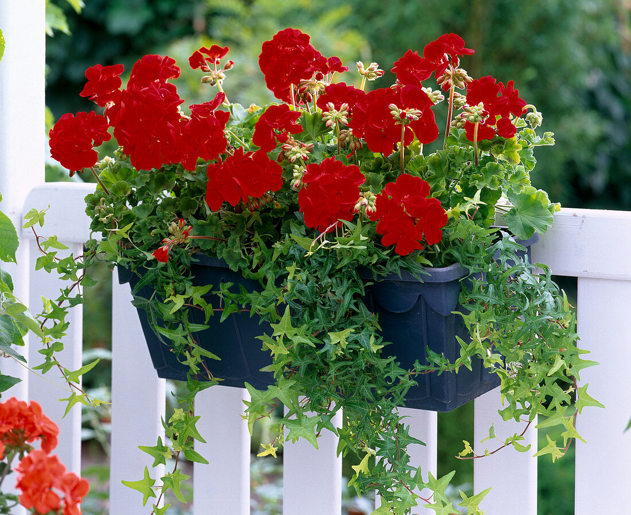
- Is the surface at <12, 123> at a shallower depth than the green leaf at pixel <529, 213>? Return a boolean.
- false
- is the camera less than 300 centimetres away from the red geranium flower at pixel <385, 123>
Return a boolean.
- true
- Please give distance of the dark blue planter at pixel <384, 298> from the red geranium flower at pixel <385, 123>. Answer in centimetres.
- I get 22.0 centimetres.
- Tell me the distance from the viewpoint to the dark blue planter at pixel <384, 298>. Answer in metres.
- It's roughly 1.403 metres from the lens.
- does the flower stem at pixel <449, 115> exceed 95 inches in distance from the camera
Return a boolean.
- false
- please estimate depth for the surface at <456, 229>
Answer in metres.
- Its depth is about 1.375 metres.
